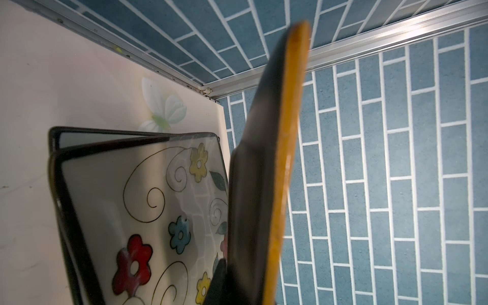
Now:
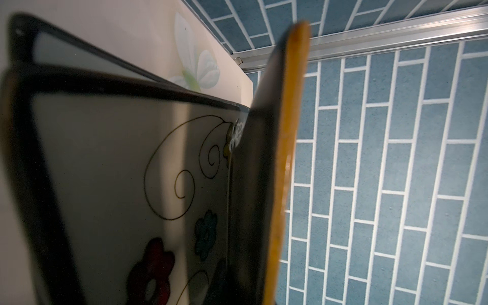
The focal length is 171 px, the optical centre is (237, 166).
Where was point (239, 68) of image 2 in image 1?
[207, 98]
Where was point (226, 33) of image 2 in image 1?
[193, 72]
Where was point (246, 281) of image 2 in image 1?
on the gripper
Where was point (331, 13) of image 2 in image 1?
[272, 47]
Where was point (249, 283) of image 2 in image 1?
on the gripper
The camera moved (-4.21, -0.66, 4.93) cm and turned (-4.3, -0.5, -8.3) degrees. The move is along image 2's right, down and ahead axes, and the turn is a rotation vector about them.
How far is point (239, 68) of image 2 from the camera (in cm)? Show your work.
In image 1: (207, 98)
Lens distortion: small, but non-square pixels can throw off triangulation
Estimated depth ≈ 28.5 cm
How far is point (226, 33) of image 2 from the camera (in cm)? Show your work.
In image 1: (193, 72)
Lens distortion: small, but non-square pixels can throw off triangulation
Estimated depth ≈ 30.0 cm
